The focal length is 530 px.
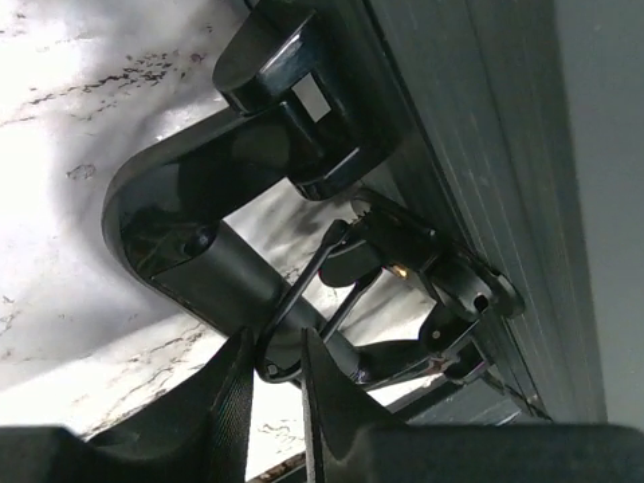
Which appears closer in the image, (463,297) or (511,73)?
(511,73)

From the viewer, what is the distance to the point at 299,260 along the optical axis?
0.178 meters

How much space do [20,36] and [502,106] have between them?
9.1 cm

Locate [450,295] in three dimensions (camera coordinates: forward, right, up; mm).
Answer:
(133, 32, -14)

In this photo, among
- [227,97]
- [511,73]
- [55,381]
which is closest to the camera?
[511,73]

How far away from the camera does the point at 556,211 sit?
0.083 meters

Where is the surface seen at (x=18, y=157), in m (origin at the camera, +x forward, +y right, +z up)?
(0.111, -0.065, 0.018)

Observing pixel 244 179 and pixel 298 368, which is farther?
pixel 298 368

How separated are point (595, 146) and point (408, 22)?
0.094 ft

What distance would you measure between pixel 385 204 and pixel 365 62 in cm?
5.8

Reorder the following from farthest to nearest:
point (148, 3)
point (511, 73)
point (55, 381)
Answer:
point (55, 381)
point (148, 3)
point (511, 73)

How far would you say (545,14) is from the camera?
5.4 centimetres

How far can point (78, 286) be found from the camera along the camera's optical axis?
0.434ft

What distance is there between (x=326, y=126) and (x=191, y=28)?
1.75 inches

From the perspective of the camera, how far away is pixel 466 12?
62mm

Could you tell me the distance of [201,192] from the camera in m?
0.108

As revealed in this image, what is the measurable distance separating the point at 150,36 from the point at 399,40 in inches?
2.59

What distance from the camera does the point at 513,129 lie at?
0.242 ft

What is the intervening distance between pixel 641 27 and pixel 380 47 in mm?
39

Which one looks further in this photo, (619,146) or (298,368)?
(298,368)

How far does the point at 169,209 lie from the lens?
110 mm

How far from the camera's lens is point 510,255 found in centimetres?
11.1

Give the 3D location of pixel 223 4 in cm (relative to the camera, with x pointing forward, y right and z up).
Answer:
(12.5, -2.3, 5.5)
